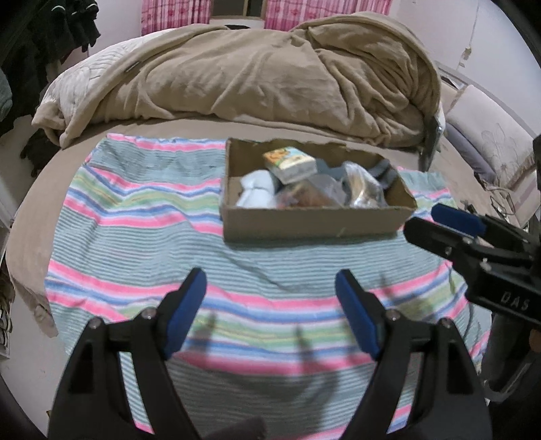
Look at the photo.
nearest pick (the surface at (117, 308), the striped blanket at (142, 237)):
surface at (117, 308)
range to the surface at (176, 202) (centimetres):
26.6
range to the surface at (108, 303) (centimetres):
16.5
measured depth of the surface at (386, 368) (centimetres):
4.6
